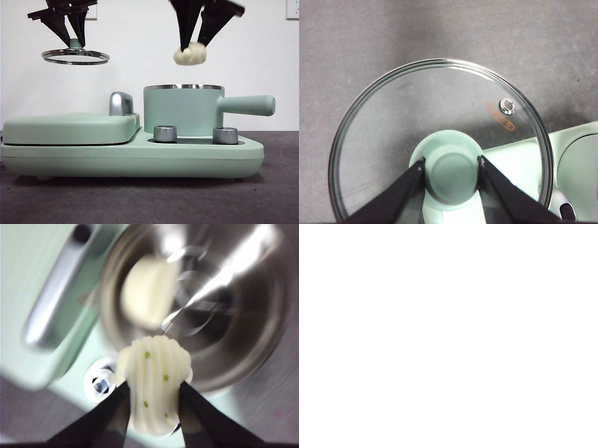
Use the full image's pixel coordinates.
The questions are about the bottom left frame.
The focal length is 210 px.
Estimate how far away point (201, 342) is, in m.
0.215
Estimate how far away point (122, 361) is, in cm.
12.3
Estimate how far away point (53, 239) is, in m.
0.223
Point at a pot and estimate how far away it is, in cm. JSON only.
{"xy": [196, 308], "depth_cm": 22.3}
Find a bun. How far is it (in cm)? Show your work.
Location: (154, 382)
Edge pixels: (135, 430), (163, 335)
Size in pixels = √((163 - 135)² + (430 - 335)²) = 99 px
Real size ≈ 5.5 cm
Depth = focal length × real size / size in pixels = 210 × 5.5 / 99 = 11.7 cm
